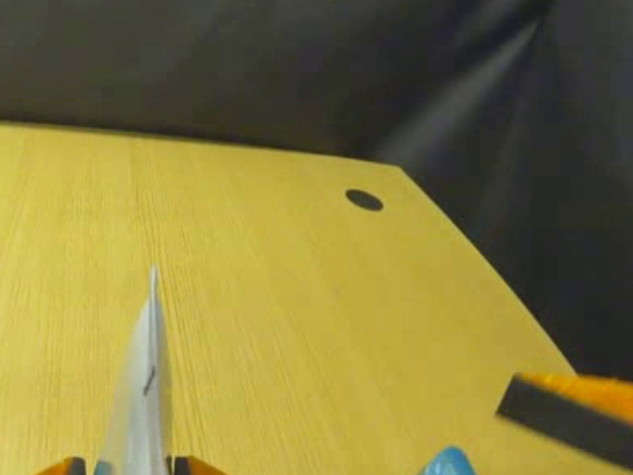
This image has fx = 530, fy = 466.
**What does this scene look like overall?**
A light yellowish wooden surface fills most of the view, with a dark covering or curtain behind it and to the right. A pointed pale grey object sticks up at the lower left, and parts of a blue item and an orange and black item show at the lower right.

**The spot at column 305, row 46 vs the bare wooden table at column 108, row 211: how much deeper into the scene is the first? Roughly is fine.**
roughly 20 cm

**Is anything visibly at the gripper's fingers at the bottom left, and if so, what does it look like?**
Yes, a pale grey object that tapers to a point is there, between small orange and black parts.

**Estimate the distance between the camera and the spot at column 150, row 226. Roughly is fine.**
roughly 50 cm

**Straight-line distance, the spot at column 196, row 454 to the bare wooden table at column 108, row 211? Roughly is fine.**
roughly 31 cm

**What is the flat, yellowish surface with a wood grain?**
A wooden tabletop

